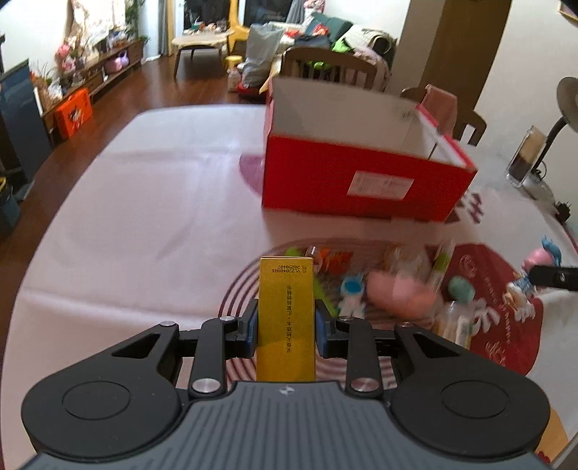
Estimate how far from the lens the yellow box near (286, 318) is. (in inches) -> ~5.1 inches
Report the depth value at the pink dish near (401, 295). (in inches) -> ~8.9 inches
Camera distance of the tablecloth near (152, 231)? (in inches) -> ~11.6 inches
